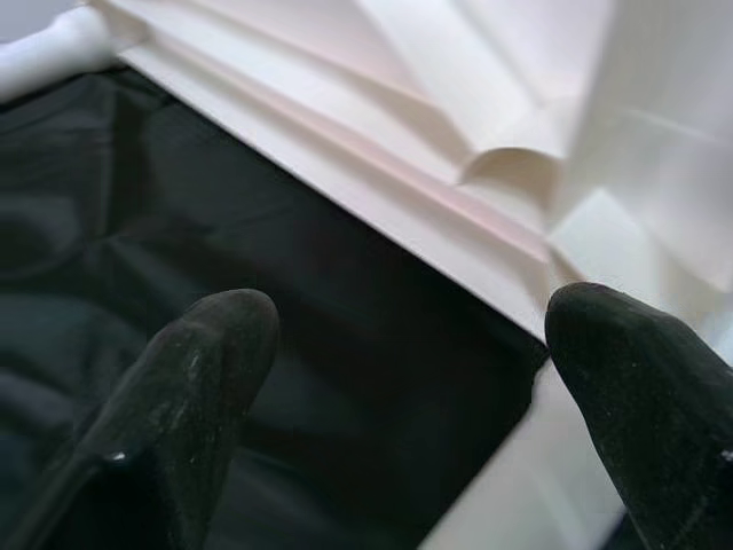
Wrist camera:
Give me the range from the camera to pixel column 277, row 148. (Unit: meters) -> Close to 0.328 m.
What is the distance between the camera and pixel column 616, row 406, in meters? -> About 0.077 m from the camera.
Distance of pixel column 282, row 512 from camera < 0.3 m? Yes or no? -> yes
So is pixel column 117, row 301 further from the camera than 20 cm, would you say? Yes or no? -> yes
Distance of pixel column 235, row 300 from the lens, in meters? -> 0.085 m, roughly.
